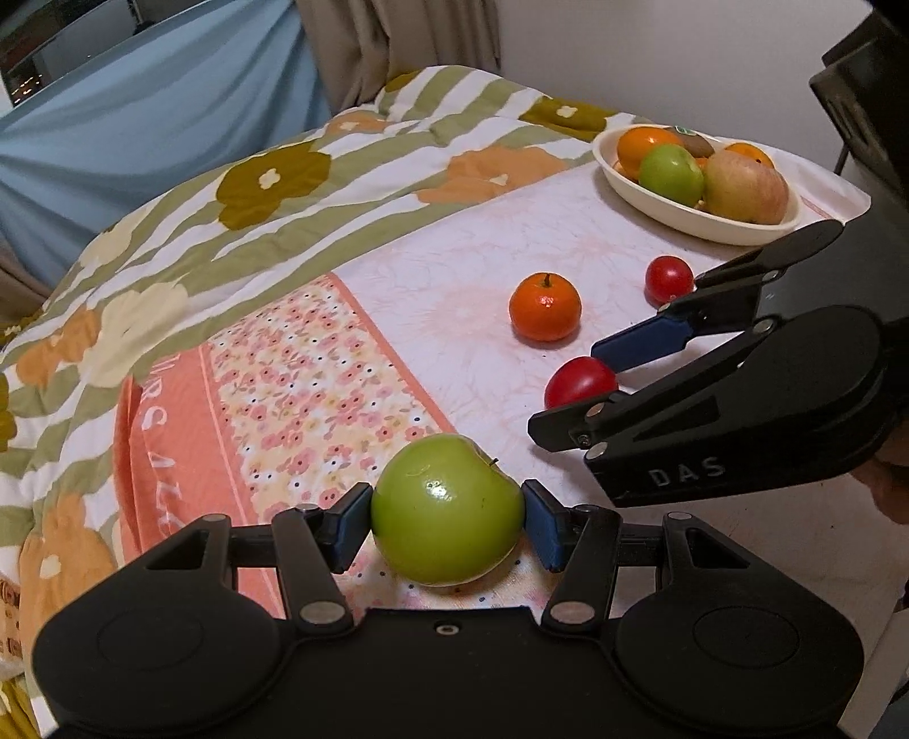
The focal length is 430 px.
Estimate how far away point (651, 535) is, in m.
0.093
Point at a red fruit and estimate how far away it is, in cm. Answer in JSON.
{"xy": [582, 378], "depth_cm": 17.9}
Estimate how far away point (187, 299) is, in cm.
59.2
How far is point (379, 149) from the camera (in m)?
0.724
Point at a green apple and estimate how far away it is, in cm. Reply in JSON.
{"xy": [446, 511], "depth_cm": 12.4}
